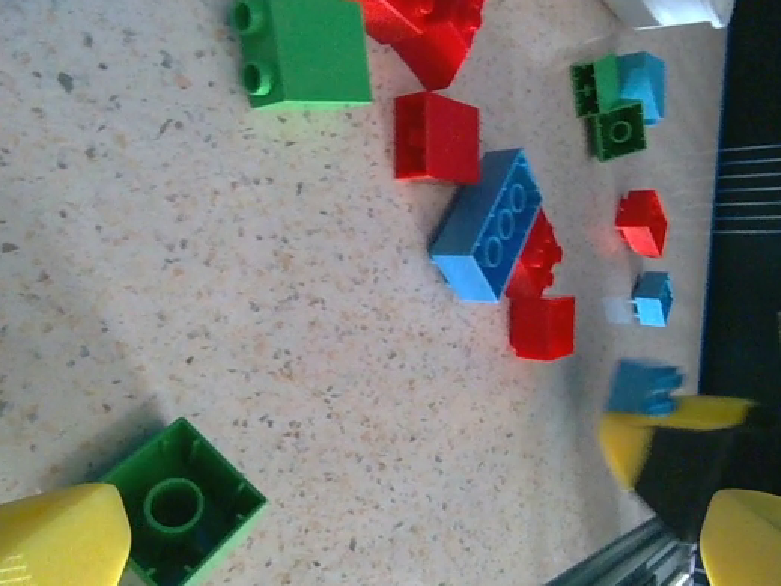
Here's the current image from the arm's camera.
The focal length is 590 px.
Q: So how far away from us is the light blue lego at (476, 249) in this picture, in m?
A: 0.242 metres.
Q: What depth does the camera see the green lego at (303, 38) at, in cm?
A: 16.7 centimetres.
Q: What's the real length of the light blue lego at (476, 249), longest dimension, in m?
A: 0.070 metres.
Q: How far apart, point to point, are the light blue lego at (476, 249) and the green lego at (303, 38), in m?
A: 0.109 metres.
